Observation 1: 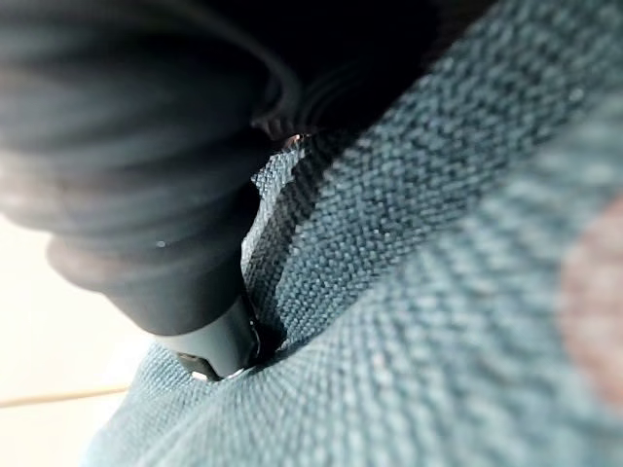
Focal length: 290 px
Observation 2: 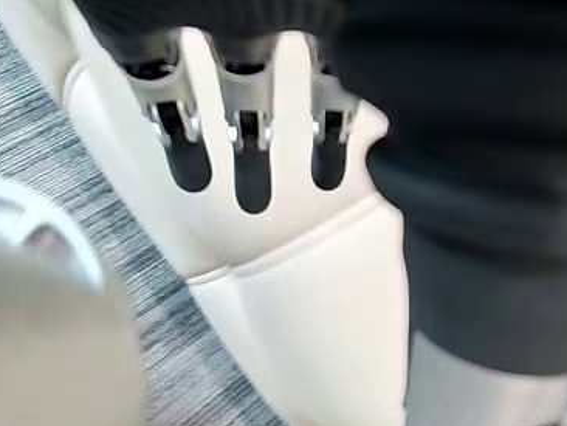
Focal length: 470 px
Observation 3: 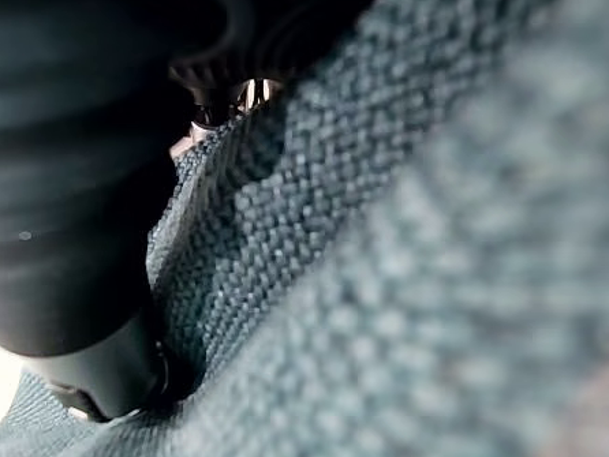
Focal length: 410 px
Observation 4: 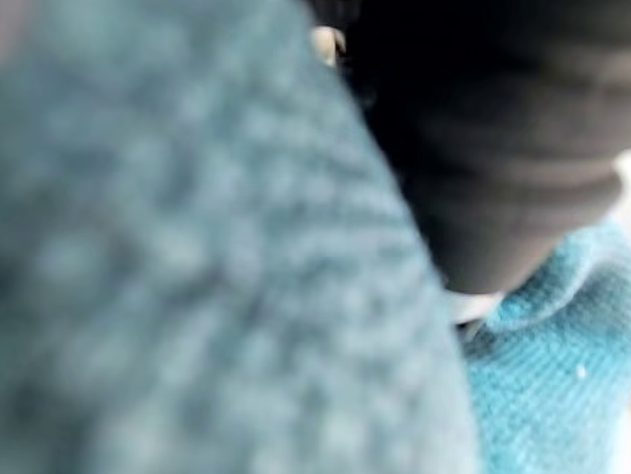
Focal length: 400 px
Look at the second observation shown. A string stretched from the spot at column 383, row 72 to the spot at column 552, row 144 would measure 0.9 inches.
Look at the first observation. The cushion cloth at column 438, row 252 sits 2.2 inches from the camera.
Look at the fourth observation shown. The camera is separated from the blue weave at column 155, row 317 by 2.9 inches.
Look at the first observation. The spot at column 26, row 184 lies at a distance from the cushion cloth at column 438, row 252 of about 2.9 inches.
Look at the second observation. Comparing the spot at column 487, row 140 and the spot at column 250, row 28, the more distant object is the spot at column 250, row 28.
